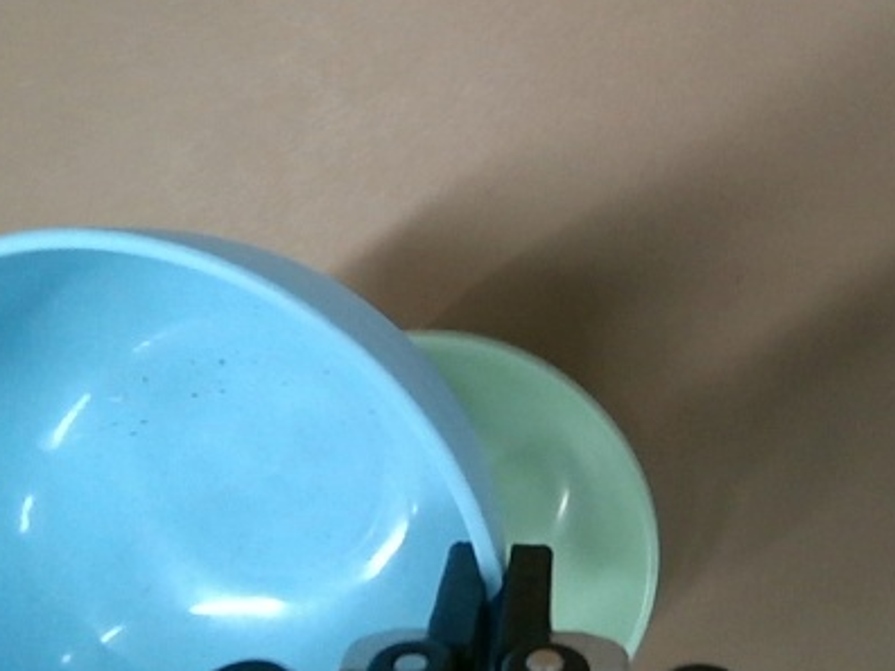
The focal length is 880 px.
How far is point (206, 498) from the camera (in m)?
0.20
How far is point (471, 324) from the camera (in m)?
0.30
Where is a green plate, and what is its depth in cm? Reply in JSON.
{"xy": [563, 471], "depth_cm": 28.3}
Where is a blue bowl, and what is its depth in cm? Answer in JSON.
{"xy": [132, 462], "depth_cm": 19.2}
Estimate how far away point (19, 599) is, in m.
0.19
